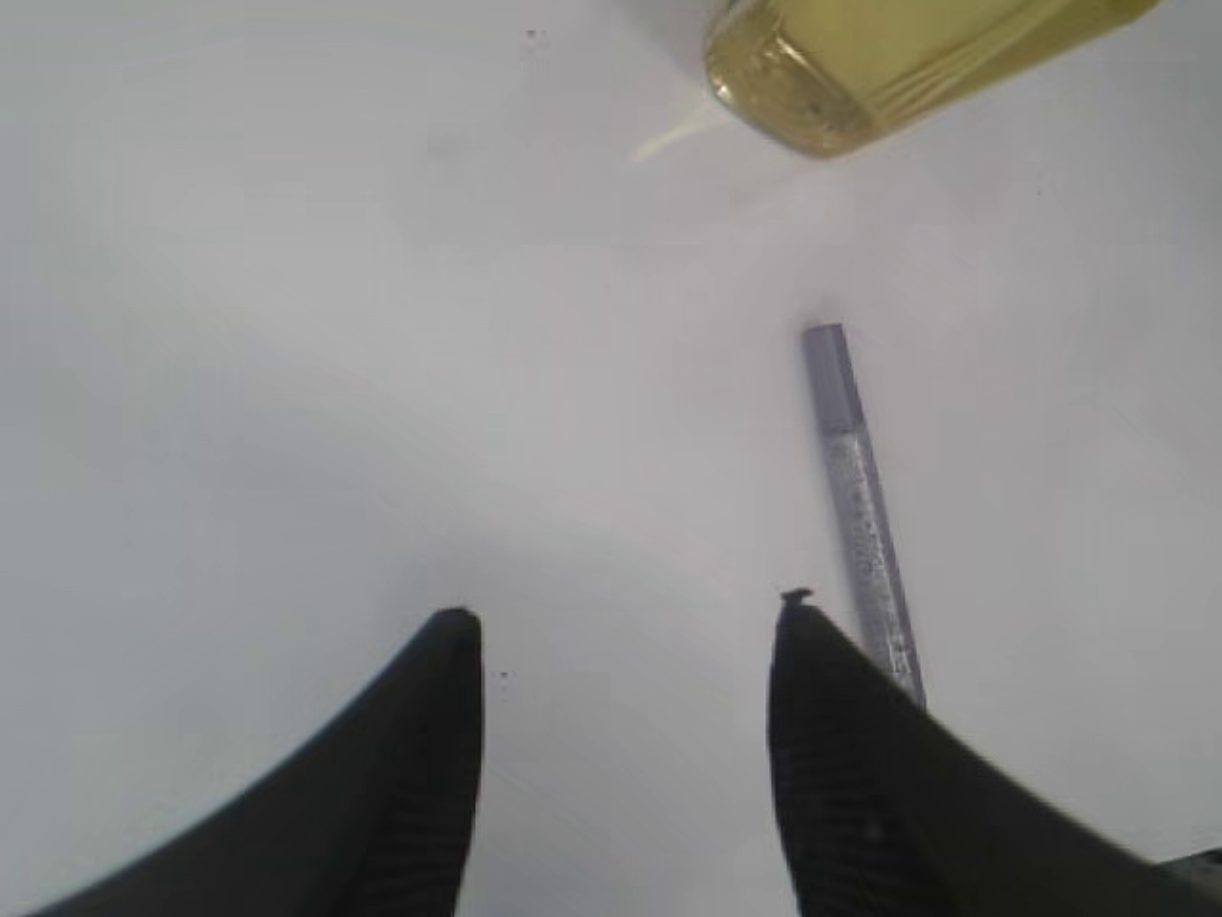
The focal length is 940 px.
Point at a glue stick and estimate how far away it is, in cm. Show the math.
Location: (858, 505)
Edge pixels: (836, 522), (887, 512)
Size in the image = sqrt((887 - 836)^2 + (522 - 512)^2) = 52 px
Actual size ≈ 1.5 cm
Depth = focal length * actual size / size in the image = 940 * 1.5 / 52 = 27.1 cm
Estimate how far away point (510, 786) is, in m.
0.27
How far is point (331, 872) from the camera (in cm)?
6.6
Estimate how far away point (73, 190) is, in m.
0.24
